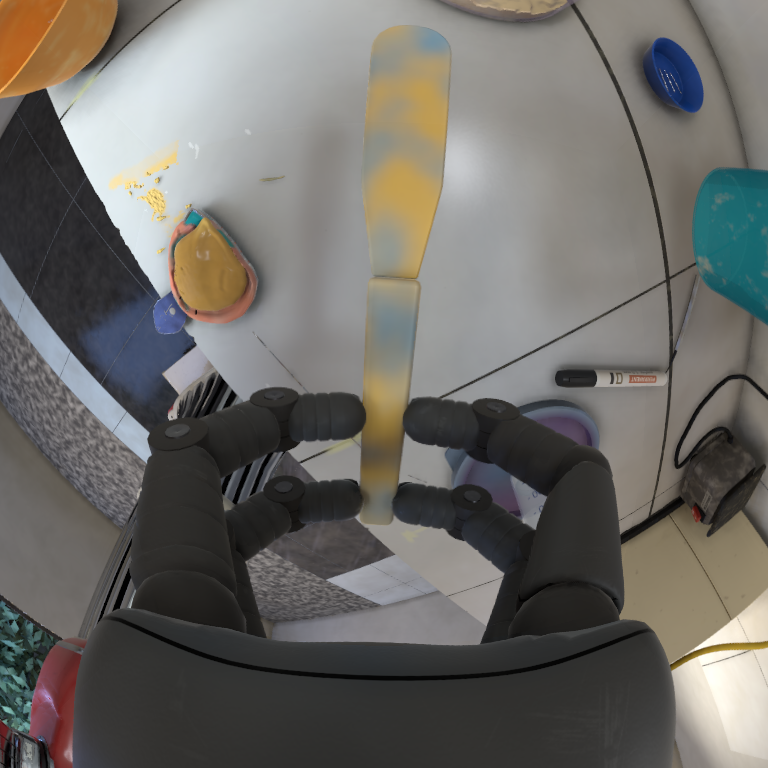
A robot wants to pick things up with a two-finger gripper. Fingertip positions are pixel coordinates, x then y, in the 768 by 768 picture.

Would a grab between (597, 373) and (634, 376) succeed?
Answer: No

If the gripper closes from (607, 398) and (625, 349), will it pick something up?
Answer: Yes

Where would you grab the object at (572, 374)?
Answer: [[610, 390], [621, 358]]

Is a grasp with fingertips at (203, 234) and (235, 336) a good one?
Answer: No

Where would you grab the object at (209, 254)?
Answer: [[171, 305], [249, 235]]

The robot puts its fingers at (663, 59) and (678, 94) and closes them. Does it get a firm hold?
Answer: No

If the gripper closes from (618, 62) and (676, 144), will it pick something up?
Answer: No

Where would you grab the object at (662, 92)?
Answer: [[641, 33], [682, 122]]

